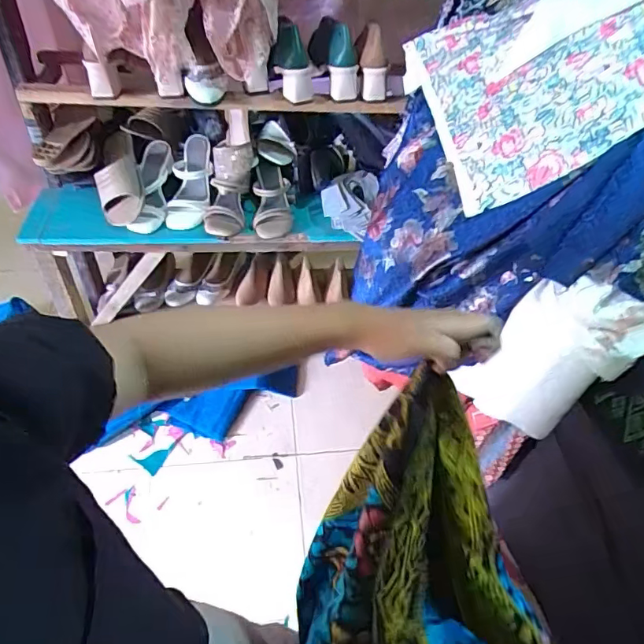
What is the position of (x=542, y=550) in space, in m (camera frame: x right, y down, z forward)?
(0.433, 0.450, 0.962)

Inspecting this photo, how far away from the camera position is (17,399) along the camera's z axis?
0.23 m

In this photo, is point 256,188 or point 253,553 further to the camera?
point 253,553

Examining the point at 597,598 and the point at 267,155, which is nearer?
the point at 597,598

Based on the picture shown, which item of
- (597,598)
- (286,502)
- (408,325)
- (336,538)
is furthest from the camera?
(286,502)

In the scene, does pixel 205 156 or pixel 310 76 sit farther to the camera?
pixel 205 156

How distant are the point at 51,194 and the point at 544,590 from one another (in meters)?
1.34

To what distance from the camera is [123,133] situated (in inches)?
44.17

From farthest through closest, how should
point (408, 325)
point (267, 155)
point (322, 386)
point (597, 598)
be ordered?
1. point (322, 386)
2. point (267, 155)
3. point (597, 598)
4. point (408, 325)

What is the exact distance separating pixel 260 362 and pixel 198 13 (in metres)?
0.76

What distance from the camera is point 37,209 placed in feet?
3.70

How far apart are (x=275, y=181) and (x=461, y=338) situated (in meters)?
0.82

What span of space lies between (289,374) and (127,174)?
724mm

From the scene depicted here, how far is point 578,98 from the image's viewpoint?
64.9 centimetres

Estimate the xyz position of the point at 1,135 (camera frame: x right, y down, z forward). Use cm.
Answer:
(-68.9, -40.1, 105.2)

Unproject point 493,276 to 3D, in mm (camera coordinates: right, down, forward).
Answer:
(245, -65, 700)

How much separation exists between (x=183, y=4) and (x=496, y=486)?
3.837 ft

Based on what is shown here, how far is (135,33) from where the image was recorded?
87.3cm

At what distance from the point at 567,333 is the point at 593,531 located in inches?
19.79

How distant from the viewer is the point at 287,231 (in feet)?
3.72

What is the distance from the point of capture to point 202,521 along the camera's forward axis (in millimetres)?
1334

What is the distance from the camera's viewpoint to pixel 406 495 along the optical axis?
1.489 ft

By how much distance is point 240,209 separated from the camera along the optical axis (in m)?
1.14
